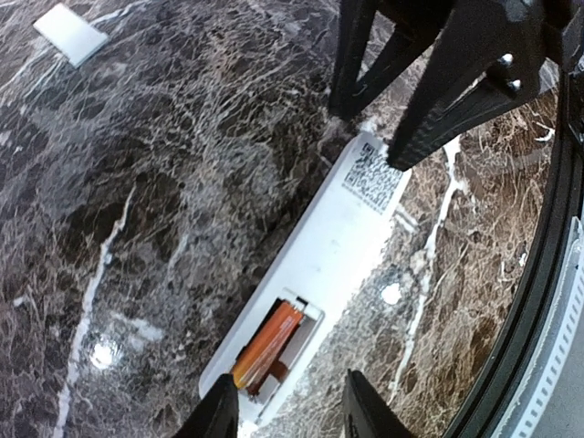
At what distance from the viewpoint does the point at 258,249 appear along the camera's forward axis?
5.91 inches

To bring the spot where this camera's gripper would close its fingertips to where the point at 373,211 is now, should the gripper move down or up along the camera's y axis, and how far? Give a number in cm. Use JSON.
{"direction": "up", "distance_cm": 5.8}

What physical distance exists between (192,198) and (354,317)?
10.2cm

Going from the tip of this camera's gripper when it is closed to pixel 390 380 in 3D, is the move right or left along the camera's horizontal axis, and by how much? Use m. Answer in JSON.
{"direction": "right", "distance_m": 0.058}

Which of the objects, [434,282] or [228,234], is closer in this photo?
[228,234]

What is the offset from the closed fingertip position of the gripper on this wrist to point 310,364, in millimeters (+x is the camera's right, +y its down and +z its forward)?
(11, 19, 55)

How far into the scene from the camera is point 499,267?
7.35 inches

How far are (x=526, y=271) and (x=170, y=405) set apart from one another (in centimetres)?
26.1

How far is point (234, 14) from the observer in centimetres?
16.7

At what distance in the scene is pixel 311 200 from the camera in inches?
6.30

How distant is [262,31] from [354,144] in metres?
0.096

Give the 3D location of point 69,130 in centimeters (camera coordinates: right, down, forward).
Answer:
(-11.4, -4.8, 13.5)

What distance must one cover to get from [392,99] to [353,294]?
0.407ft

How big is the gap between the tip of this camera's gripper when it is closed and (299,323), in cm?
4.0

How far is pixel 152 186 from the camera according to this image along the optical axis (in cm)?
14.2

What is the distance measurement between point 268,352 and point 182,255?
0.059 metres

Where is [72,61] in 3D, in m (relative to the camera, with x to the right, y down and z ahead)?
(-0.123, -0.092, 0.137)

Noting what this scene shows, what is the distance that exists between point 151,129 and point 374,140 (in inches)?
4.48

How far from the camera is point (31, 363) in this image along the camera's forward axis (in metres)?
0.113

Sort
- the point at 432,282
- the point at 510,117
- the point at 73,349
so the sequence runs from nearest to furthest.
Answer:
the point at 73,349, the point at 432,282, the point at 510,117

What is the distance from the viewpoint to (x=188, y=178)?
0.483ft

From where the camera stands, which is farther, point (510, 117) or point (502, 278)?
point (510, 117)

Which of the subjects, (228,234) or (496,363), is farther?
(496,363)

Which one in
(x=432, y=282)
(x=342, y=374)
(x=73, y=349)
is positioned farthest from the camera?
(x=432, y=282)

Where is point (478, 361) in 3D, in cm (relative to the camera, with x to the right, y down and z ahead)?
(13.4, 9.7, 17.2)

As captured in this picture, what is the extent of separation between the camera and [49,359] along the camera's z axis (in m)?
0.116

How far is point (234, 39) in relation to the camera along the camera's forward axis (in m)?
0.164
